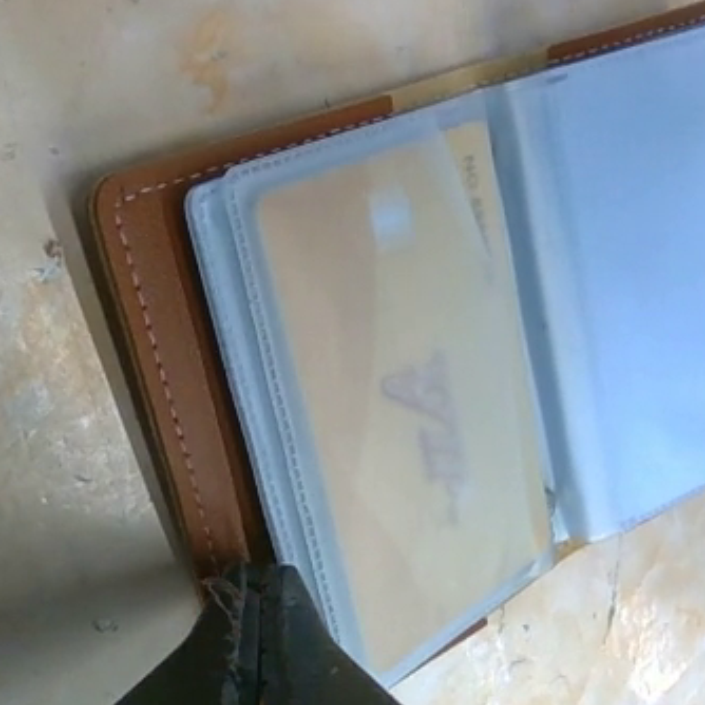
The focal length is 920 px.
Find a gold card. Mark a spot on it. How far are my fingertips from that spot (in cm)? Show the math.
Where the fingertips would meet: at (262, 587), depth ≈ 14.9 cm
Gold card: at (380, 231), depth ≈ 15.3 cm
Forward = object depth - fingertip depth = 15.3 - 14.9 = 0.4 cm
Right of the fingertips ≈ 2.0 cm
Down from the fingertips ≈ -5.9 cm
Total distance = sqrt(forward^2 + right^2 + down^2) = sqrt(0.4^2 + 2.0^2 + (-5.9)^2) = 6.2 cm
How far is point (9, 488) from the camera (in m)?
0.132
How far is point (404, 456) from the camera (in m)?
0.162
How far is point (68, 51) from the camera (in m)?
0.127
